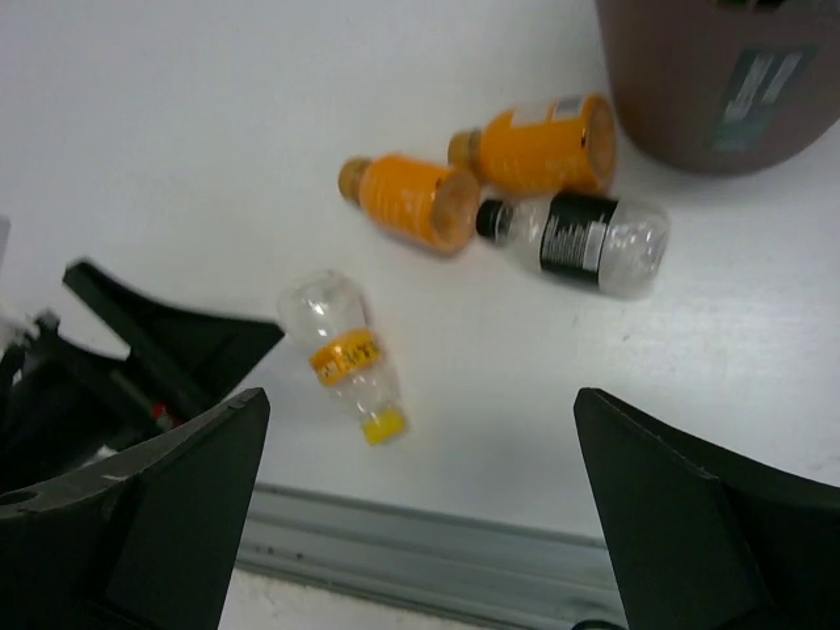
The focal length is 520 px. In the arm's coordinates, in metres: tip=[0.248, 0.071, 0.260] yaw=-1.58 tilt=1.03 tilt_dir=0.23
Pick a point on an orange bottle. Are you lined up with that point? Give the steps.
Orange bottle: pixel (546, 147)
Spot straight below the gripper: (550, 394)
Offset right in the image ≈ 0.014 m
Offset up in the image ≈ 0.167 m
Image right, in the arm's axes = (cos(yaw), sin(yaw)) = (cos(-1.58), sin(-1.58)) = (-0.009, -1.000)
Image up, in the arm's axes = (-sin(yaw), cos(yaw)) = (1.000, -0.009)
Move = offset right · image right + offset up · image up = 0.014 · (-0.009, -1.000) + 0.167 · (1.000, -0.009) = (0.167, -0.016) m
Goal = tip + move = (0.248, 0.071) + (0.167, -0.016) = (0.415, 0.055) m
Length of the move = √(0.167² + (-0.016)²) = 0.168 m
Lined up (within 0.02 m)? 0.168 ≥ 0.02, so no
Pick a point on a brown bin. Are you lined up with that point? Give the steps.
Brown bin: pixel (725, 84)
Spot straight below the gripper: (550, 394)
Offset right in the image ≈ 0.108 m
Offset up in the image ≈ 0.145 m
Image right, in the arm's axes = (cos(yaw), sin(yaw)) = (cos(-1.58), sin(-1.58)) = (-0.009, -1.000)
Image up, in the arm's axes = (-sin(yaw), cos(yaw)) = (1.000, -0.009)
Move = offset right · image right + offset up · image up = 0.108 · (-0.009, -1.000) + 0.145 · (1.000, -0.009) = (0.144, -0.109) m
Goal = tip + move = (0.248, 0.071) + (0.144, -0.109) = (0.392, -0.038) m
Length of the move = √(0.144² + (-0.109)²) = 0.181 m
Lined up (within 0.02 m)? 0.181 ≥ 0.02, so no
